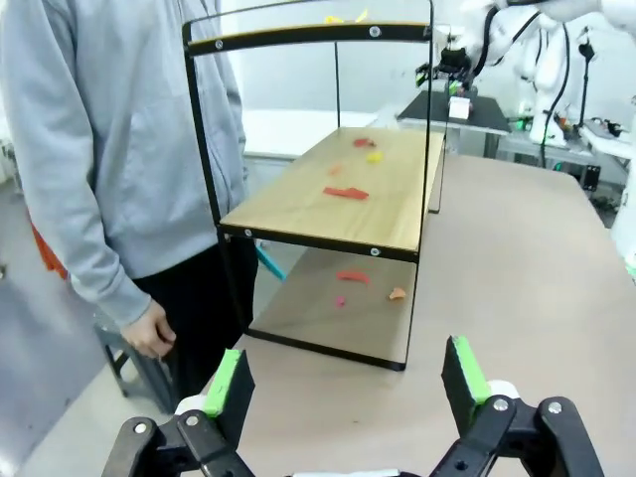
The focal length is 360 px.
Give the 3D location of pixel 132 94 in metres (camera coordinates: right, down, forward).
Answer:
(-0.266, -0.213, 0.437)

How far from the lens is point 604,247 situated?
1.814 ft

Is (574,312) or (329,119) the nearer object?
(574,312)

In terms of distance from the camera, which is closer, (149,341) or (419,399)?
(419,399)

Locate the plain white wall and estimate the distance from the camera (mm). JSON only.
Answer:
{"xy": [297, 80], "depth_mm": 2609}

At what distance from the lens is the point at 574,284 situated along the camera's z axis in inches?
18.70

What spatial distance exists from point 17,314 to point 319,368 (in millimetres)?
2238

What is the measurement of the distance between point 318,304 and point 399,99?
3291 millimetres

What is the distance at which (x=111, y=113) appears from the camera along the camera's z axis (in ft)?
1.39

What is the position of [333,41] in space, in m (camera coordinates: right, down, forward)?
(0.010, -0.144, 0.228)

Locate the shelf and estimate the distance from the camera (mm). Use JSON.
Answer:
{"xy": [297, 204], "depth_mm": 381}

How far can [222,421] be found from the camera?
0.10 meters

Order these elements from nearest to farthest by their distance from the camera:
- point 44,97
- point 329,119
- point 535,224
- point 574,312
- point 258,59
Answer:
point 44,97 < point 574,312 < point 535,224 < point 329,119 < point 258,59

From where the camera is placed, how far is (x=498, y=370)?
36.4 cm

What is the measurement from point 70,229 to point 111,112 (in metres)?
0.17

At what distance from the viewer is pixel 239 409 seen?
4.71 inches

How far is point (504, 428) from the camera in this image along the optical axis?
7.7 centimetres

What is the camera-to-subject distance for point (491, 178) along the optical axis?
0.83 meters

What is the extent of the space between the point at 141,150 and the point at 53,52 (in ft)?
0.67
